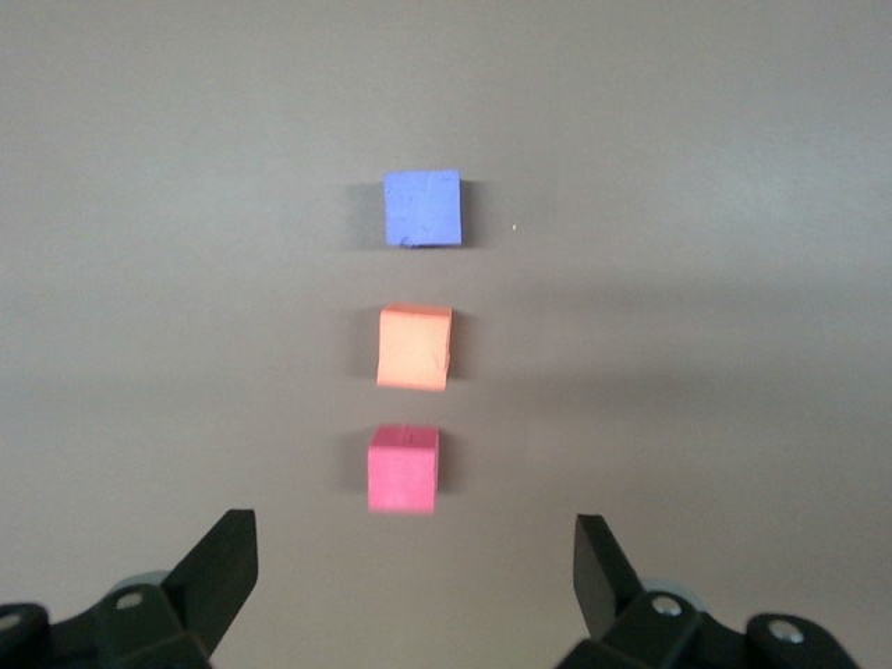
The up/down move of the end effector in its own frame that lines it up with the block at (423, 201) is 15.1cm up.
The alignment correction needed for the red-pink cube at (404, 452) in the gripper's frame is 3.1cm to the left and 6.5cm down.
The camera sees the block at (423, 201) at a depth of 44.0cm.
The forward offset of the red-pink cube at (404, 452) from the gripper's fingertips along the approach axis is 31.3cm.
